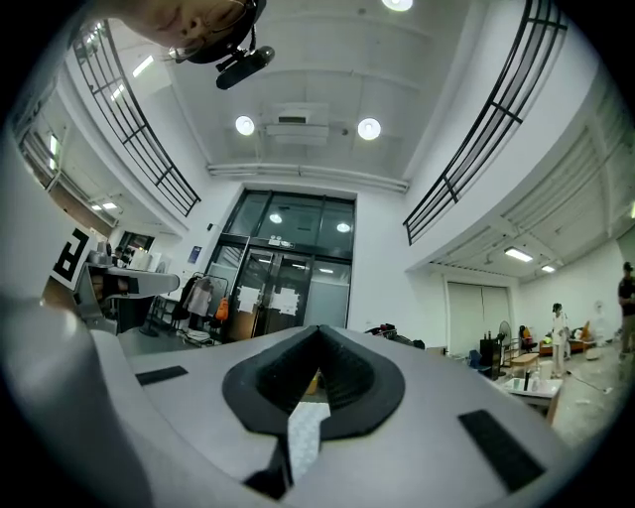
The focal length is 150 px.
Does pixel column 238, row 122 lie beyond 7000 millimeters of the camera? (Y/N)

N

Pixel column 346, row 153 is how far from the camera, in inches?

164.7 inches

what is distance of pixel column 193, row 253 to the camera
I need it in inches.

126.1 inches

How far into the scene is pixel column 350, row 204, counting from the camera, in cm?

435.8 centimeters

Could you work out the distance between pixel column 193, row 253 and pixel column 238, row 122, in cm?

358.4 centimeters

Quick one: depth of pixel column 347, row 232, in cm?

394.8 centimeters

